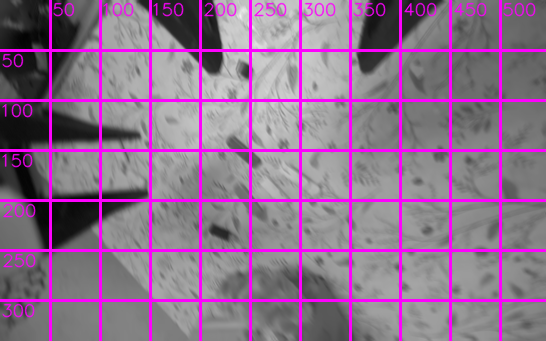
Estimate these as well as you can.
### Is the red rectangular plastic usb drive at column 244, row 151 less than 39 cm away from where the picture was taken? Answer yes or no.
Yes.

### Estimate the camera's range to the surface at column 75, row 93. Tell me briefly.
It's 34.8 cm away.

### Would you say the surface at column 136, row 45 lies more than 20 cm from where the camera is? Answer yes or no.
Yes.

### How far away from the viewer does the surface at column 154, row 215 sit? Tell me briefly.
Close to 41.4 cm.

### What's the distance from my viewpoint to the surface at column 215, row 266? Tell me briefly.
It's 41.6 cm away.

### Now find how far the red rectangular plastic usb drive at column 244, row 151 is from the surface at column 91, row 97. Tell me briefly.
About 30.8 cm.

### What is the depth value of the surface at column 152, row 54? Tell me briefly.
28.1 cm.

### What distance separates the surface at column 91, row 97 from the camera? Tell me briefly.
Estimated at 34.2 cm.

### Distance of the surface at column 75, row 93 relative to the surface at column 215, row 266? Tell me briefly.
Close to 40.7 cm.

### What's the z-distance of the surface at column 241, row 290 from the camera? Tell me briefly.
Somewhere near 27.0 cm.

